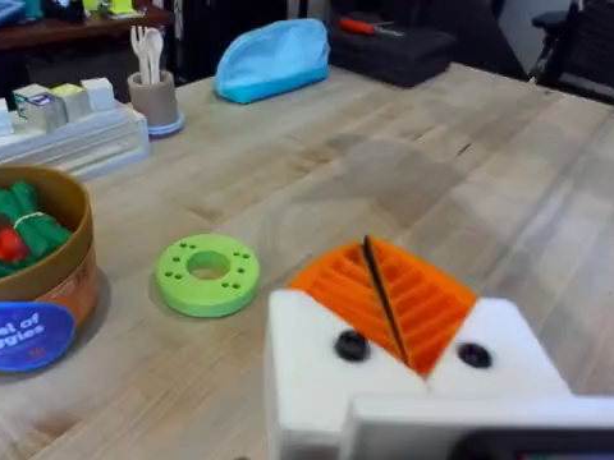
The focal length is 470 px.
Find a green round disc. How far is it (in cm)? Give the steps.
Location: (206, 275)
Edges: (155, 275), (259, 275)
Span in pixels = 259 - 155 = 104 px
Real span ≈ 8.6 cm
Depth = focal length · real span / span in pixels = 470 · 8.6 / 104 = 38.9 cm
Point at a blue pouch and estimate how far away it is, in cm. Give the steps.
Location: (274, 58)
Edges: (260, 28), (281, 93)
Span in pixels = √((281 - 260)² + (93 - 28)²) = 68 px
Real span ≈ 9.9 cm
Depth = focal length · real span / span in pixels = 470 · 9.9 / 68 = 68.4 cm
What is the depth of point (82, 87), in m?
0.537
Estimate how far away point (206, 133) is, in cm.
63.2
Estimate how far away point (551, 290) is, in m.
0.416
